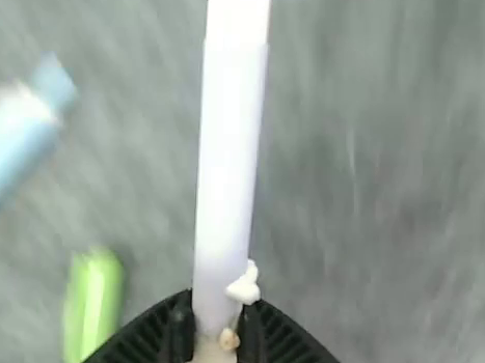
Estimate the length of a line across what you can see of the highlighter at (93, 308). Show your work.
Real size ≈ 2.0 cm
Edges: (64, 305), (119, 312)
Size in pixels = √((119 - 64)² + (312 - 305)²) = 55 px
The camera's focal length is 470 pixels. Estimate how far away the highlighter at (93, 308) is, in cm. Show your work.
Depth = focal length × real size / size in pixels = 470 × 2.0 / 55 = 17.1 cm
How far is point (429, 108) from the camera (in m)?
0.166
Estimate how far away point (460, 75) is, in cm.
16.5
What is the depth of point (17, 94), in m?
0.144
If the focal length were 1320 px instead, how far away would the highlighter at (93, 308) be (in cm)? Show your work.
Depth = focal length × real size / size in pixels = 1320 × 2.0 / 55 = 48.0 cm
